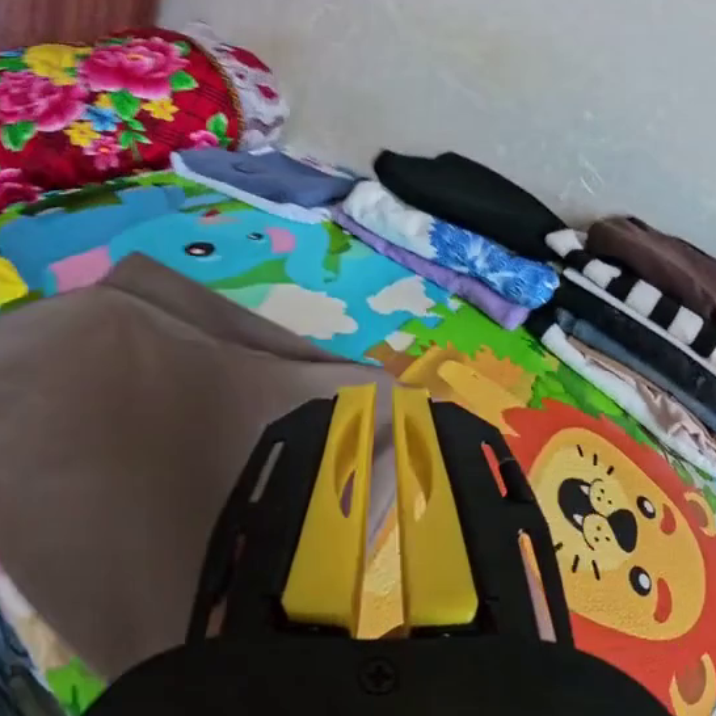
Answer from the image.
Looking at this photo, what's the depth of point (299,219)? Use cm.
70.8 cm.

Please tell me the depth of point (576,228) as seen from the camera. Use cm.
78.0 cm.

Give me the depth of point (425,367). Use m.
0.462 m.

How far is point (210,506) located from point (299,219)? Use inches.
23.4 in.

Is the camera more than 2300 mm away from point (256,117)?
Nope.

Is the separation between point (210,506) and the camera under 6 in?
Nope.

